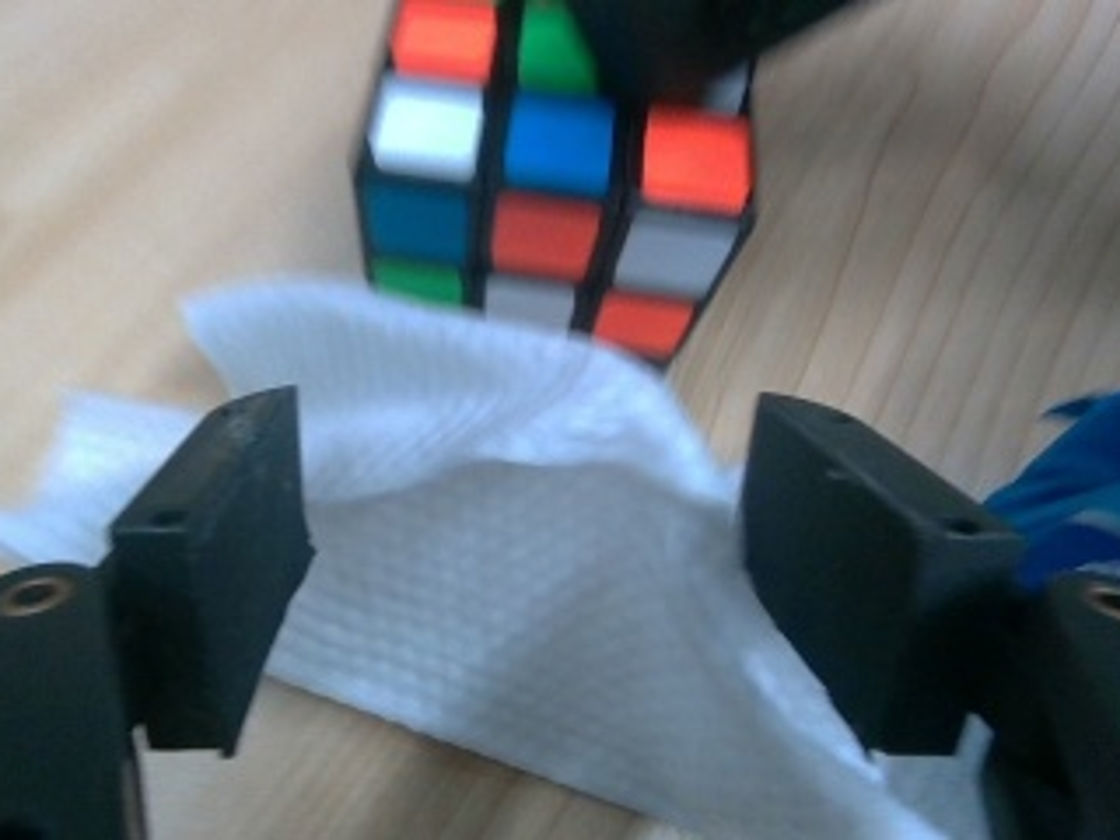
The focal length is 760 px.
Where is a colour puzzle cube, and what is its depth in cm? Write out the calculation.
Position in the image: (554, 197)
Endpoints: (369, 119), (752, 218)
Size in pixels = √((752 − 369)² + (218 − 119)²) = 396 px
Real size ≈ 5.3 cm
Depth = focal length × real size / size in pixels = 760 × 5.3 / 396 = 10.2 cm
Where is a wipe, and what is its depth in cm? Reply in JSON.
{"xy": [530, 617], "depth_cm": 11.0}
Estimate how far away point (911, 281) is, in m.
0.164
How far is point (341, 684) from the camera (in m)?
0.120
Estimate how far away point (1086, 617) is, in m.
0.060
